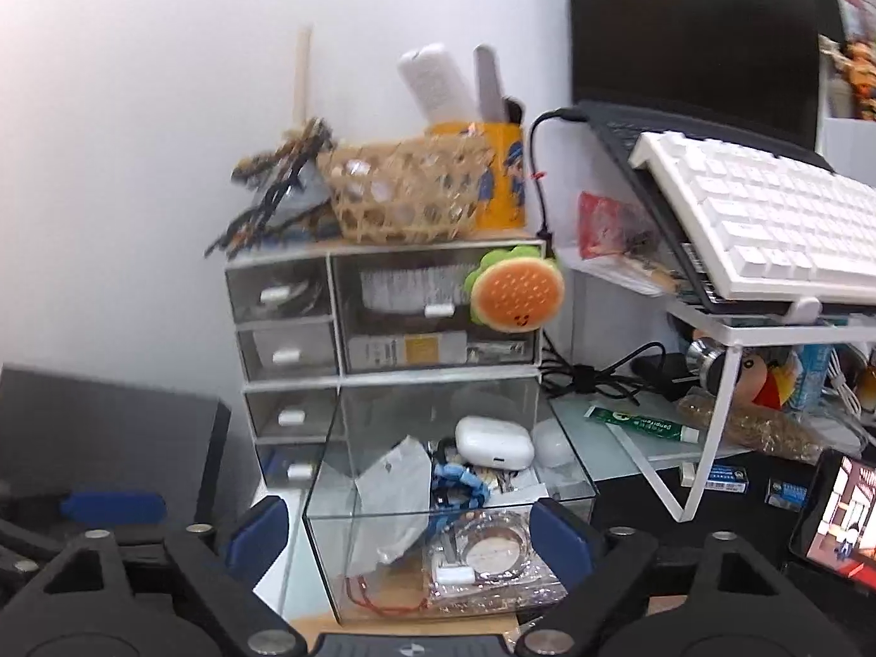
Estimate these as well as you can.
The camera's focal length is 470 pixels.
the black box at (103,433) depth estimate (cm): 42.7
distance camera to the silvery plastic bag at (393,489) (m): 0.327
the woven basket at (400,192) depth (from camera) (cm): 27.2
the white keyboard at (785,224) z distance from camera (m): 0.223
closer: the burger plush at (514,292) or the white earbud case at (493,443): burger plush
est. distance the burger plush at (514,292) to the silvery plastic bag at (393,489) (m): 0.158
